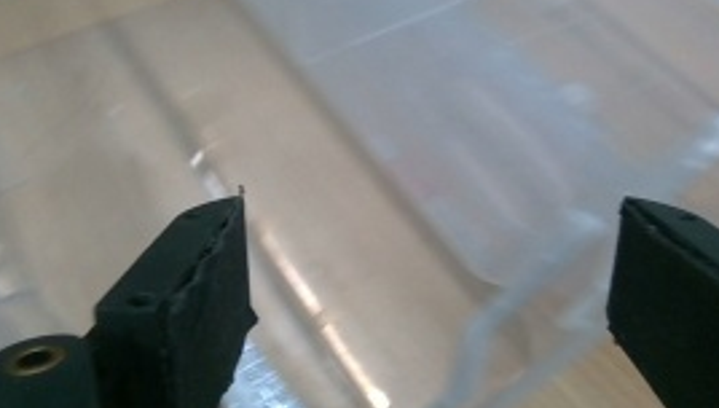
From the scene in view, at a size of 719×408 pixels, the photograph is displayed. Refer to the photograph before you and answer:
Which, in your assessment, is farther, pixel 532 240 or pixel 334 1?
pixel 334 1

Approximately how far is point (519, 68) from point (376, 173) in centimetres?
12.2

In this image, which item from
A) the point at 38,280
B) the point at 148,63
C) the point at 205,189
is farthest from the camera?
the point at 148,63

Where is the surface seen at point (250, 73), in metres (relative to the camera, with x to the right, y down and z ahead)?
(-0.062, -0.075, 0.338)

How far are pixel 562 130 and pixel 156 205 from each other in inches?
8.74

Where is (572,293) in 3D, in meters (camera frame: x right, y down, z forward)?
(0.100, 0.042, 0.271)

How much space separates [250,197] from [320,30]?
0.13 meters

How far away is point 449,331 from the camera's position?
25.8 centimetres

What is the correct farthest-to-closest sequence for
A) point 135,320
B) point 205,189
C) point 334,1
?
point 334,1, point 205,189, point 135,320

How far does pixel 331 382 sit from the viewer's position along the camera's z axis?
9.56 inches

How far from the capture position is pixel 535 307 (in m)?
0.27

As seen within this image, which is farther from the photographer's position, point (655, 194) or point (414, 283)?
point (655, 194)

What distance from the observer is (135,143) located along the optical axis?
0.31m

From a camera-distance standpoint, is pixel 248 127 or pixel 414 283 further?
pixel 248 127

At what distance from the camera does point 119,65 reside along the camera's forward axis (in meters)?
0.34

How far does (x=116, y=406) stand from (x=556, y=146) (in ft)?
0.96

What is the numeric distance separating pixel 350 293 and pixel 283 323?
33 mm

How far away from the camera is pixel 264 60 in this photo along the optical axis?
0.34 metres

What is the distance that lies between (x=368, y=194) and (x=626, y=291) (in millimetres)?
209

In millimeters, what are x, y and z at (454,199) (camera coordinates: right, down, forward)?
(49, -2, 298)

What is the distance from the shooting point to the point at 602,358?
0.835 ft

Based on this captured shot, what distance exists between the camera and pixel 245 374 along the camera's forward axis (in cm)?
24.3

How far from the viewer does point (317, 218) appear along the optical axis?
287 millimetres
